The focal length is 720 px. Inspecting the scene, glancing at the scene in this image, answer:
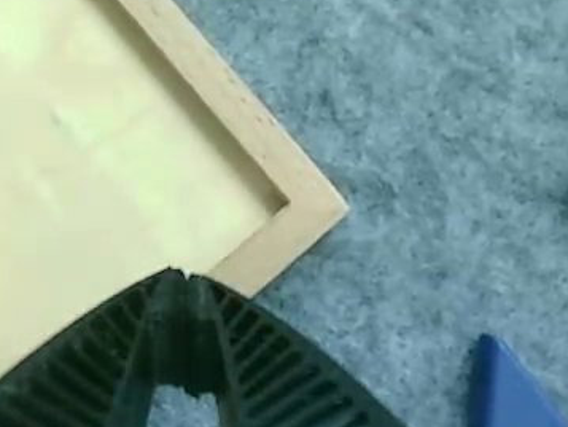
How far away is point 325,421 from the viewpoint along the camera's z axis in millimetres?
93

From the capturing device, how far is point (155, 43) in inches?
6.18

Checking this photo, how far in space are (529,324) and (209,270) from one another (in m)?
0.071

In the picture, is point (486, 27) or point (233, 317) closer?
point (233, 317)

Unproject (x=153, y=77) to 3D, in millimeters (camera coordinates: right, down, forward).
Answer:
(-30, -31, 161)

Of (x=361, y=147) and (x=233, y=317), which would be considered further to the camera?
(x=361, y=147)

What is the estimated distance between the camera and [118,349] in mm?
106

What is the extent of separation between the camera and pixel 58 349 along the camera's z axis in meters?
0.102

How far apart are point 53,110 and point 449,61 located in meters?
0.093

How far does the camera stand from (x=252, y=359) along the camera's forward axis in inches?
4.07

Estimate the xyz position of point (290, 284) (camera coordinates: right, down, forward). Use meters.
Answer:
(0.001, 0.016, 0.162)

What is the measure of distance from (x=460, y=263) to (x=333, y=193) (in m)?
0.034

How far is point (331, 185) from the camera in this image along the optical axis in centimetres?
15.6

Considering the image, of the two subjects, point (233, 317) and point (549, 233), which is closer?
point (233, 317)

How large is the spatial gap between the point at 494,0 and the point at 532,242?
58 millimetres

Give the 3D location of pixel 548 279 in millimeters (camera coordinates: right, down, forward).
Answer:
(59, 14, 167)

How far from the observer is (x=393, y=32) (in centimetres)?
17.0

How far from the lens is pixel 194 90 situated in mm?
161

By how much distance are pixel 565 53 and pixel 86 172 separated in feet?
0.379

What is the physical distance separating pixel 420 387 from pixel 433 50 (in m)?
0.077

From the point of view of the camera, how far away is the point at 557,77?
17.2 cm
